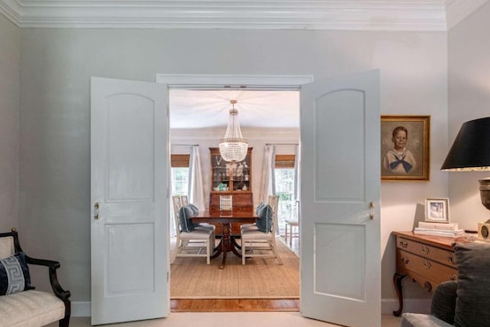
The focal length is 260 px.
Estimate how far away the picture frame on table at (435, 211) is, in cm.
226.8
